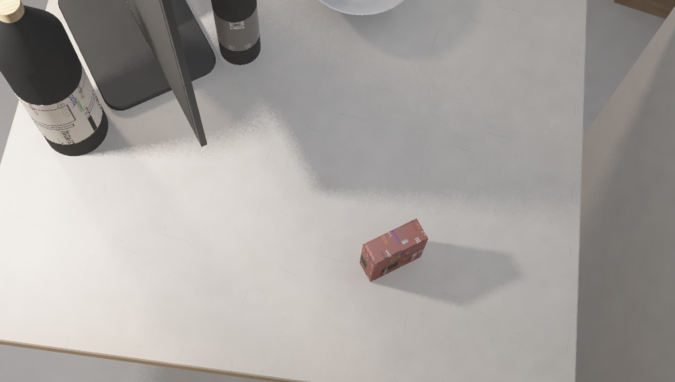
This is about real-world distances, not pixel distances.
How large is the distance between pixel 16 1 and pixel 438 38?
610mm

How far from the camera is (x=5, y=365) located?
5.966 ft

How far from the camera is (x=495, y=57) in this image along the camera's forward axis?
1291 mm

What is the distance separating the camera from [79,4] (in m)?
1.288

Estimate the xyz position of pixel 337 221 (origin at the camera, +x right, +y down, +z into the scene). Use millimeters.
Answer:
(1, 41, 1191)

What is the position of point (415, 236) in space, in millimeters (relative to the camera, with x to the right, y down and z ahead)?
(97, 57, 1101)

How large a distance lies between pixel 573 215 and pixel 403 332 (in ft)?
0.946

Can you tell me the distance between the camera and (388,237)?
110.0 cm

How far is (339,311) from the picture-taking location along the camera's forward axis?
3.762 feet

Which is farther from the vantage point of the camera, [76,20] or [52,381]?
[52,381]

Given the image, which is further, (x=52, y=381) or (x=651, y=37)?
(x=651, y=37)

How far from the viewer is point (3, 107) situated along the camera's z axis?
2.029 m

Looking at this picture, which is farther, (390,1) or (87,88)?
(390,1)

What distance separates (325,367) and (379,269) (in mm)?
142

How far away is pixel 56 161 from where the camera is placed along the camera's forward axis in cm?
120.8

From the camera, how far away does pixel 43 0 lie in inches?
84.07

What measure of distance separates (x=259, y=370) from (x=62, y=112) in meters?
0.406

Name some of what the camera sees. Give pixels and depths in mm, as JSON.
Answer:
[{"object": "box", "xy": [393, 250], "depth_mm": 1094}]
